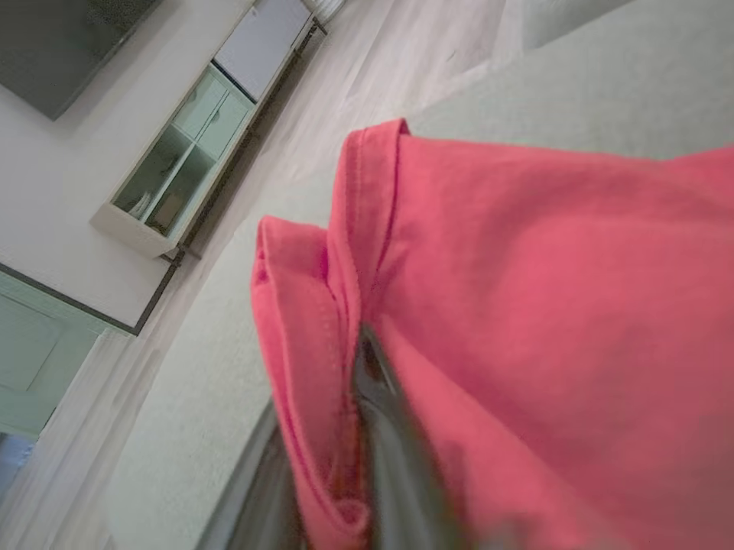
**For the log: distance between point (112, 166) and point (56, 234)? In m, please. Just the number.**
0.46

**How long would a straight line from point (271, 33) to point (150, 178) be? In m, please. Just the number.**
1.20

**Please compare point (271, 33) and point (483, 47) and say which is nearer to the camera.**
point (483, 47)

